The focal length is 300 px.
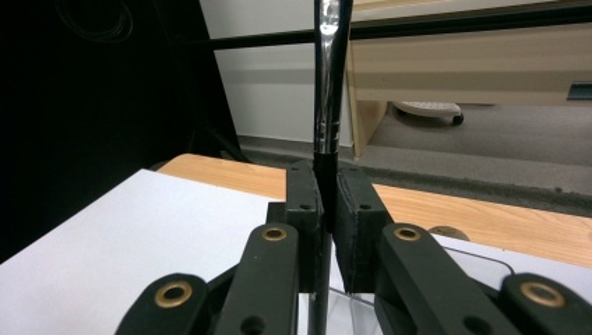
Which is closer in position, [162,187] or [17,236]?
[162,187]

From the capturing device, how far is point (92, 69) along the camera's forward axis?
1127 millimetres

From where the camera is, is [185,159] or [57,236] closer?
[57,236]

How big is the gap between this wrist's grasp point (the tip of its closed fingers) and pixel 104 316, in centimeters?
34.6

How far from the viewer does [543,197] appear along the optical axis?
3.855ft

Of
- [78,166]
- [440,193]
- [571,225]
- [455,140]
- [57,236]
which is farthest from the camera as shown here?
[455,140]

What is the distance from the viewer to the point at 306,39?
104.1 centimetres

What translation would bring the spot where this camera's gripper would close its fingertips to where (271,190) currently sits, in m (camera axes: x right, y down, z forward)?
(-0.048, 0.032, 0.386)

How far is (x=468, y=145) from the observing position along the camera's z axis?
1541 mm

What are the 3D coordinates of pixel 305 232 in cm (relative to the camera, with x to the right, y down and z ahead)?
(0.2, 1.6, 7.7)

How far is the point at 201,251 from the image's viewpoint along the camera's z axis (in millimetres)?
385

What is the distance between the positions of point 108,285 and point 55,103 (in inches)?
37.60

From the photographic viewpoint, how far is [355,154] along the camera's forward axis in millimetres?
1614

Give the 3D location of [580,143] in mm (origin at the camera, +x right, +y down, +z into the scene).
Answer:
(1324, -112, 1401)

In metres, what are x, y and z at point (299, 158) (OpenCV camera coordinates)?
(0.023, -0.048, 1.694)

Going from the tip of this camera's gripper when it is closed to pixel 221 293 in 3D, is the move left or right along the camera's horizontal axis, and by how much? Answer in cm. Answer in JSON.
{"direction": "left", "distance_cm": 2.4}

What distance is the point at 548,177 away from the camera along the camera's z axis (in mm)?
1254

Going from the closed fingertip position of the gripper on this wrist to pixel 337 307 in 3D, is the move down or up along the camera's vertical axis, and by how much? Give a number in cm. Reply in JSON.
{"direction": "down", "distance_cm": 12.1}

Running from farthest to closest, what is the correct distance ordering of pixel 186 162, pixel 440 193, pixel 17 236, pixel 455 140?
pixel 455 140, pixel 440 193, pixel 17 236, pixel 186 162

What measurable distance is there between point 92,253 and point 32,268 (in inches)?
3.16

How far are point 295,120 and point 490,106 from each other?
120.5 centimetres

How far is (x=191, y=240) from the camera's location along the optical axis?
406 mm

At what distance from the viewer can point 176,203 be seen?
0.485 m

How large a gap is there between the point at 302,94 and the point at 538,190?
1098 mm

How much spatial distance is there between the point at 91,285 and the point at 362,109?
140.2 centimetres

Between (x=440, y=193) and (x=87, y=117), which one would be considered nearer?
(x=87, y=117)

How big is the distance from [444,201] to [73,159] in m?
1.214
